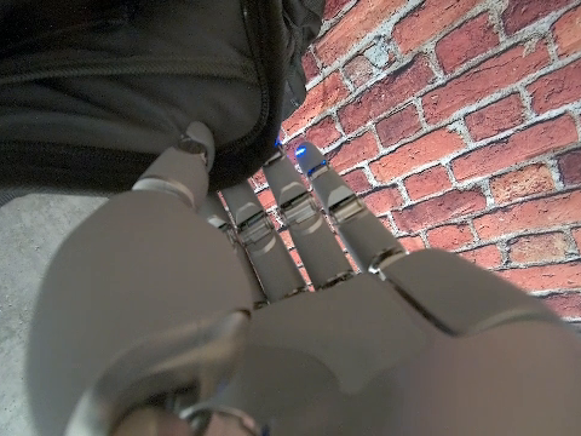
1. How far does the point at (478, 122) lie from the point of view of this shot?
Looks like 567 millimetres.
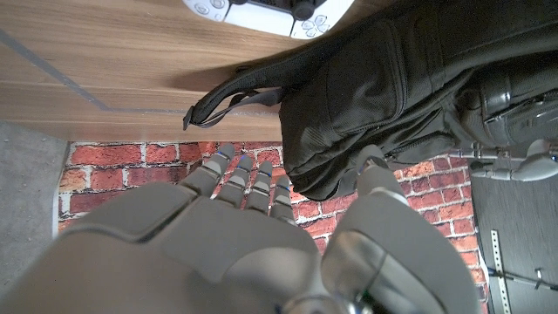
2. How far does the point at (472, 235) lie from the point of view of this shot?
Looks like 904 millimetres.
